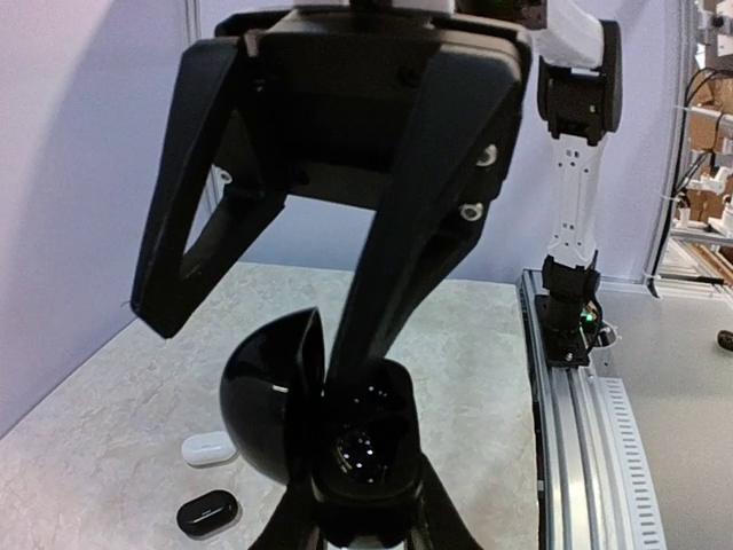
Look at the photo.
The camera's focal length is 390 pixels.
Need depth of pixel [226, 78] from the camera. Measure in cm. Roughly is fine. Number only. Answer: 9
How far from the camera would you say pixel [676, 217] is? Measure in cm. Roughly is fine. Number only. Answer: 96
Which is nearest the camera out of pixel [328, 527] and pixel [505, 266]? Answer: pixel [328, 527]
